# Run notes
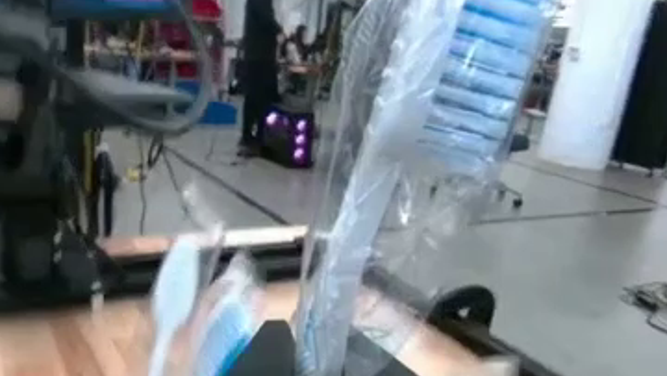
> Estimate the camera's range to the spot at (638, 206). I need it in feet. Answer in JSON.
{"result_ft": 17.7}
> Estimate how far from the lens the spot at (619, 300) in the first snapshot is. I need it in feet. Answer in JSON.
{"result_ft": 10.8}
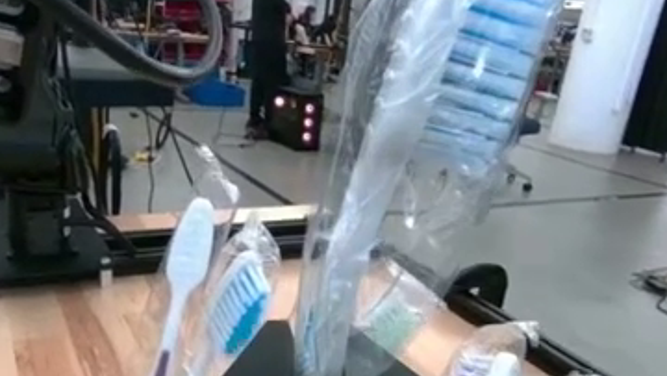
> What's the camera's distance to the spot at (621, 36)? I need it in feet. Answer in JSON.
{"result_ft": 19.6}
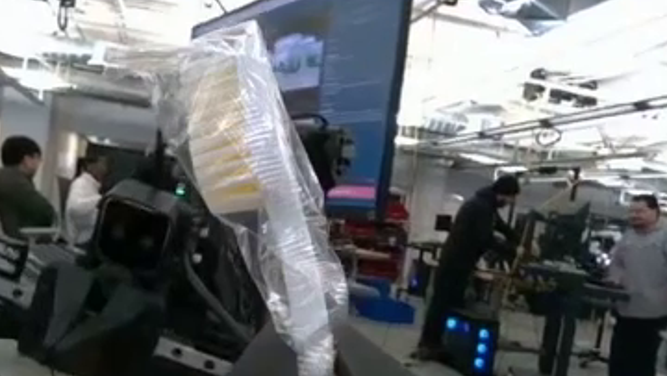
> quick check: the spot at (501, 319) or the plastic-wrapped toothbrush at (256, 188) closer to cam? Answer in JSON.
{"result": "plastic-wrapped toothbrush at (256, 188)"}
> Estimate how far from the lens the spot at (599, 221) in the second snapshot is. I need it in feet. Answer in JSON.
{"result_ft": 14.2}
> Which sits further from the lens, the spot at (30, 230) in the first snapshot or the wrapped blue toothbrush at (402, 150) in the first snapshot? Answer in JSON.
{"result": "spot at (30, 230) in the first snapshot"}
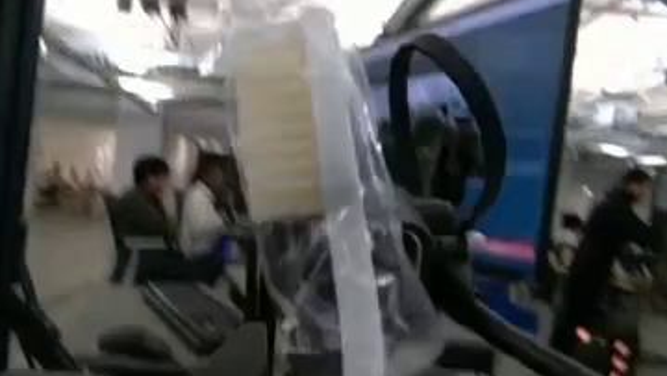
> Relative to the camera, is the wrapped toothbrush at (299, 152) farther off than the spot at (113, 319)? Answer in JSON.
{"result": false}
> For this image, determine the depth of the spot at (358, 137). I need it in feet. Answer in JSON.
{"result_ft": 0.3}
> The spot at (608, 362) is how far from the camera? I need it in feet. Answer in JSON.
{"result_ft": 15.2}
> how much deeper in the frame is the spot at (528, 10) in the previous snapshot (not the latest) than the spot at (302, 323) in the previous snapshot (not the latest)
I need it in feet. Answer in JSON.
{"result_ft": 14.2}
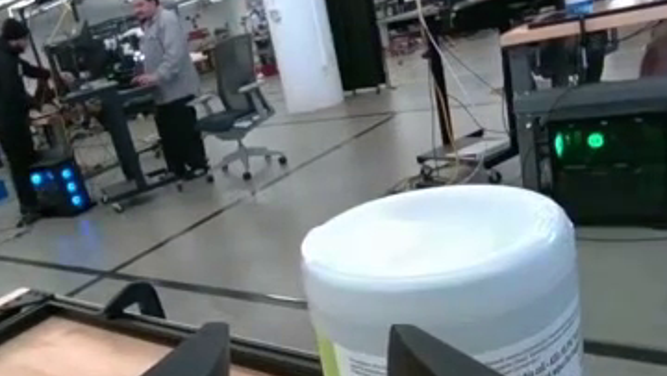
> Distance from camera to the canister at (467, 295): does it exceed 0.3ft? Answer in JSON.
{"result": true}
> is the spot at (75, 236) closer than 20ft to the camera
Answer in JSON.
{"result": true}
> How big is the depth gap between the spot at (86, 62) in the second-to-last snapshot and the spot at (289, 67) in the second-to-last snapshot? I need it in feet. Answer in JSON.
{"result_ft": 14.6}
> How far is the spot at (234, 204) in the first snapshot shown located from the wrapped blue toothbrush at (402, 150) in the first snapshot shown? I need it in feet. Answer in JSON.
{"result_ft": 13.0}
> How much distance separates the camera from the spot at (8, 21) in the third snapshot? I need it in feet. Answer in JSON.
{"result_ft": 14.8}
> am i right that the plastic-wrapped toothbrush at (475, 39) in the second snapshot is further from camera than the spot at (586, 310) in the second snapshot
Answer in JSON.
{"result": false}
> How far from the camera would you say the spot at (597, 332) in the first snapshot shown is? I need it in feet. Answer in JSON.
{"result_ft": 9.4}
